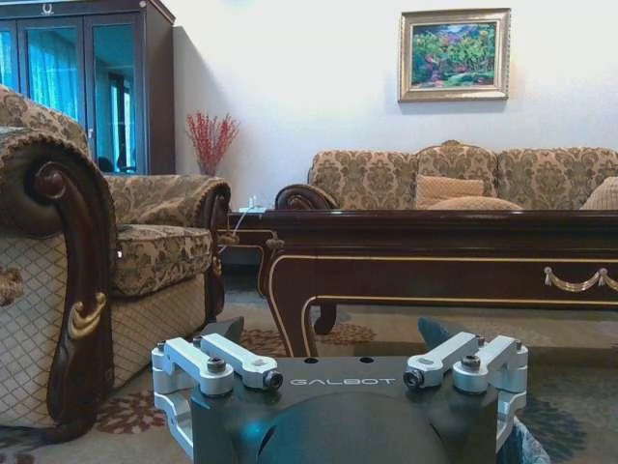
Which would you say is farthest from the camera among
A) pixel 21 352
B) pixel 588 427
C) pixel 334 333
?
pixel 334 333

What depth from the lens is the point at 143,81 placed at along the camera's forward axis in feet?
9.012

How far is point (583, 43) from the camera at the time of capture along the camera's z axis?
2776mm

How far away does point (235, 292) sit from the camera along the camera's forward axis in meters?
2.423

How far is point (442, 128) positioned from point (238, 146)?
5.285 feet

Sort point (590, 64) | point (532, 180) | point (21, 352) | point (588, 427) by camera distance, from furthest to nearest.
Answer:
point (590, 64)
point (532, 180)
point (588, 427)
point (21, 352)

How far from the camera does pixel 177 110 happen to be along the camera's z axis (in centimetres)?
315.0

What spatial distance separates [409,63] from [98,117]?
239.1 cm

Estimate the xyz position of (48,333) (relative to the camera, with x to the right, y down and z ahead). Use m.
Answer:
(-0.562, 0.205, 0.811)

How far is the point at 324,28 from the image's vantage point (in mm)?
2990

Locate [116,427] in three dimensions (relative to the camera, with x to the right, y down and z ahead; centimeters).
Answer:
(-46.5, 45.5, 90.5)

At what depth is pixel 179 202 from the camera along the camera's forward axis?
5.020 ft

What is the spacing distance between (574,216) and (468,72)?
98.82 inches

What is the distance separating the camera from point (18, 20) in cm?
283.3

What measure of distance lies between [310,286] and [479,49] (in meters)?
2.799

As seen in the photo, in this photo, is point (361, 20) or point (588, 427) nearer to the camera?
point (588, 427)

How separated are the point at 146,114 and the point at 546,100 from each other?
295.6cm

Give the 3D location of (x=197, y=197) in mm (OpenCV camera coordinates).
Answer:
(-456, -159, 1536)

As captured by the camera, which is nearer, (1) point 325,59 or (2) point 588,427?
(2) point 588,427

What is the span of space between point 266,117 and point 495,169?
176.3cm

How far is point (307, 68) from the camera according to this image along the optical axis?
3.019 meters

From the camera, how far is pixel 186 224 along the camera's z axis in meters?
1.508

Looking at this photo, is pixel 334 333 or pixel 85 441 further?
pixel 334 333
